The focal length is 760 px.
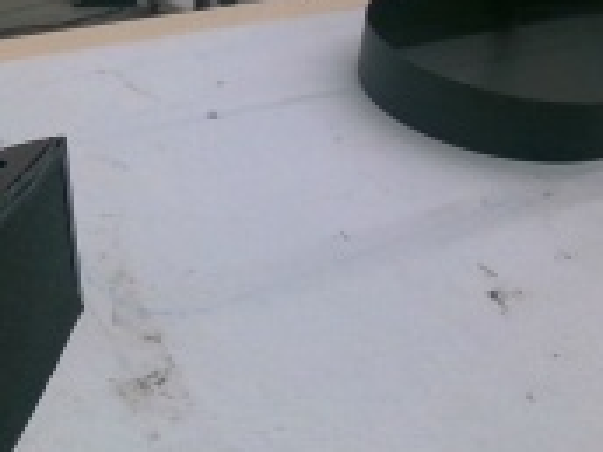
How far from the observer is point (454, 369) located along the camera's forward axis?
22.9cm

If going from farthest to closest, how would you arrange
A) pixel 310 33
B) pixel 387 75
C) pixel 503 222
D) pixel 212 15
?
1. pixel 212 15
2. pixel 310 33
3. pixel 387 75
4. pixel 503 222

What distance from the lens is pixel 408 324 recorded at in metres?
0.243

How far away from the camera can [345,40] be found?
0.430m

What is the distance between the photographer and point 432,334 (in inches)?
9.47

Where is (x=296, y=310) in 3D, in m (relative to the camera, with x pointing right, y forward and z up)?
(-0.002, 0.243, -0.026)

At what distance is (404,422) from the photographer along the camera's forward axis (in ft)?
0.694

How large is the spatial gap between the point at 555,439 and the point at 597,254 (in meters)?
0.095

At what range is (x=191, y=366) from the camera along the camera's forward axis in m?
0.220

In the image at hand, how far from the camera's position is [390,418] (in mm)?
212

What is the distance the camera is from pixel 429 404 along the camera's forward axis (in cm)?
21.8

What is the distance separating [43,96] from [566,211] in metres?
0.234

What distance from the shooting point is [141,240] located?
0.869 ft

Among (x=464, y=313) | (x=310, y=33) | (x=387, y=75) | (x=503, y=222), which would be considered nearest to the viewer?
(x=464, y=313)

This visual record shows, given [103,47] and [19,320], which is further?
[103,47]

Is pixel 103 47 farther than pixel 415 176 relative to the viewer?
Yes

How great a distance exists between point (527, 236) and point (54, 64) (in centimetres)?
24.1

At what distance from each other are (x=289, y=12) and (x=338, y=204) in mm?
211

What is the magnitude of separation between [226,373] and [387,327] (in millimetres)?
54

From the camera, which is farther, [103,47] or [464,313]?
[103,47]

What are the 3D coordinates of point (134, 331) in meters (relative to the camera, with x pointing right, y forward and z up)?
(-0.050, 0.229, -0.031)

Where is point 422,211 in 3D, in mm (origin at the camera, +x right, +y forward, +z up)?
(47, 296, 6)

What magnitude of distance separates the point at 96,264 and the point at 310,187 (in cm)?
9.2
